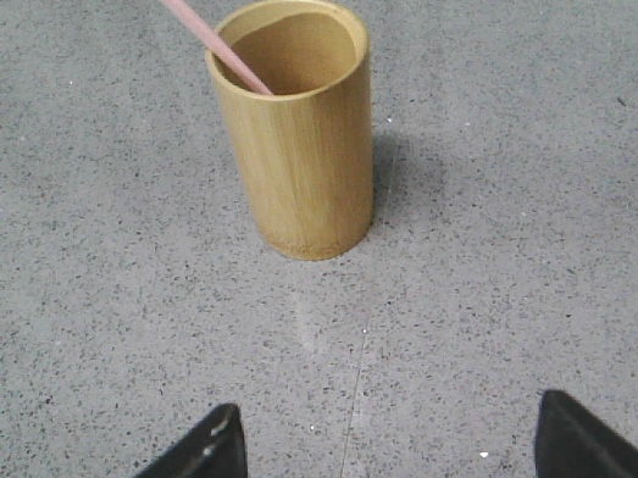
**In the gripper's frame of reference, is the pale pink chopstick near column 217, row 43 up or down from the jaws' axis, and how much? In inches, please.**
up 2.9

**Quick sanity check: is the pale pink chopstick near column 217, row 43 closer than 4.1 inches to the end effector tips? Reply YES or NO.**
NO.

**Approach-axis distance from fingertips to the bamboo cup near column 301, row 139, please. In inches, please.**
8.1

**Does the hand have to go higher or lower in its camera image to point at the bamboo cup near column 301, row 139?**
up

